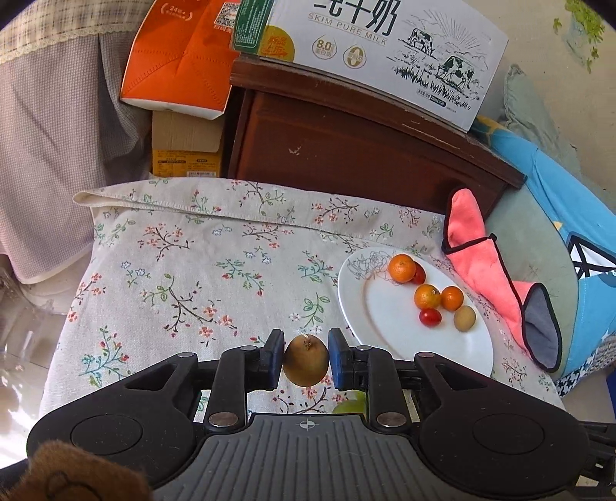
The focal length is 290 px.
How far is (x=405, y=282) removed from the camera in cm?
31.9

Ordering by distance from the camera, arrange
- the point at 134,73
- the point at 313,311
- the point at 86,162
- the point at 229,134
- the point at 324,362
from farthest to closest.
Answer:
the point at 229,134
the point at 86,162
the point at 134,73
the point at 313,311
the point at 324,362

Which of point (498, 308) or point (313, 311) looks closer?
point (313, 311)

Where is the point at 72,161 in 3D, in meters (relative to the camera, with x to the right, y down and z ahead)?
(-0.349, -0.155, 0.296)

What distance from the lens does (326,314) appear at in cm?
25.9

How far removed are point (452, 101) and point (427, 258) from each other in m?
0.249

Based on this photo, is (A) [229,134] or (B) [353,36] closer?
(B) [353,36]

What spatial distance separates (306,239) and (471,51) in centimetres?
38.0

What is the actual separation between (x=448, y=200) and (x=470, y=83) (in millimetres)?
197

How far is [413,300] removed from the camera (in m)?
0.312

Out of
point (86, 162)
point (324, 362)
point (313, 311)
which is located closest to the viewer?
point (324, 362)

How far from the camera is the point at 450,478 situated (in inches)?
1.55

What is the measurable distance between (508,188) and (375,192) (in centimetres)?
28.3

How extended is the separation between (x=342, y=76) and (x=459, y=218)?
0.273 metres

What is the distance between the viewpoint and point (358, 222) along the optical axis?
0.370 meters

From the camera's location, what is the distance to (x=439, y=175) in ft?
1.254

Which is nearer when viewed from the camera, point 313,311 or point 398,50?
point 313,311

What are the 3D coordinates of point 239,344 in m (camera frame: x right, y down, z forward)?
(-0.054, 0.061, 0.214)

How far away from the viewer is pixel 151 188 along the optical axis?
29.2cm

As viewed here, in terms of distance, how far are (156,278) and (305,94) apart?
0.781 ft

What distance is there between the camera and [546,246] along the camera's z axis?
13.55 inches

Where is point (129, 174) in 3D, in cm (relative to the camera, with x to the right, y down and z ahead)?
(-32.3, -16.5, 42.7)

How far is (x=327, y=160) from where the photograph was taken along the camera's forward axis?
0.346 metres
